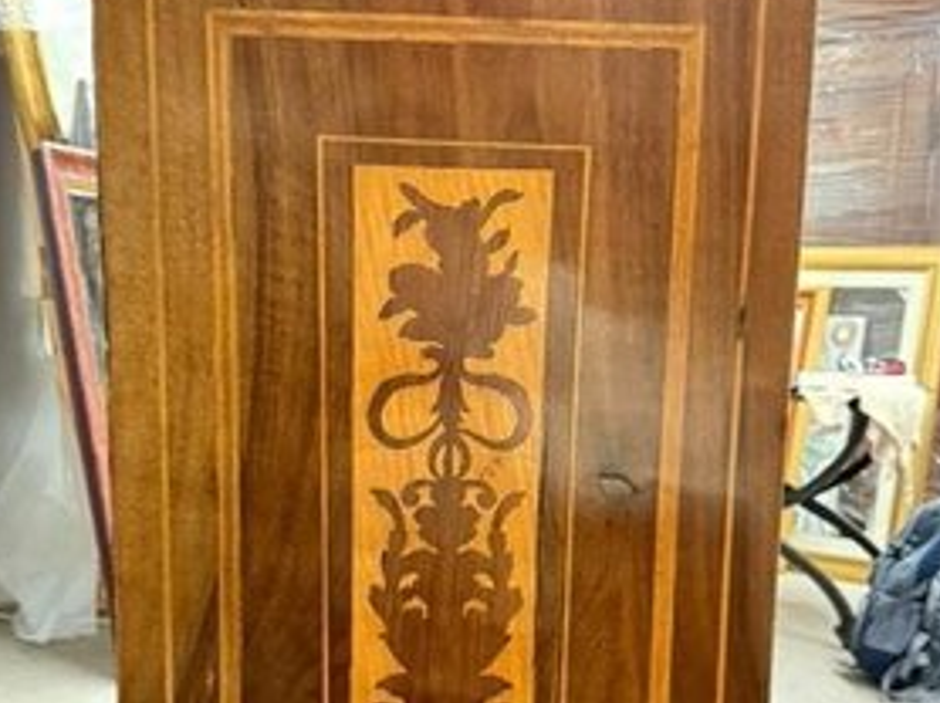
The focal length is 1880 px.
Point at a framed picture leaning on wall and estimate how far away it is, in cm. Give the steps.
Pixel: (79, 312)
Endpoints: (62, 143), (106, 579)
Span in pixels = sqrt((106 - 62)^2 + (579 - 143)^2) = 438 px
Real span ≈ 75.4 cm
Depth = focal length * real span / span in pixels = 1880 * 75.4 / 438 = 323.6 cm
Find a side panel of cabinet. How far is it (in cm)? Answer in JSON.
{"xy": [441, 518], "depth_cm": 156.7}
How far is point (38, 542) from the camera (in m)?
3.52
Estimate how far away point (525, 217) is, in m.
1.53
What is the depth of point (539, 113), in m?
1.51
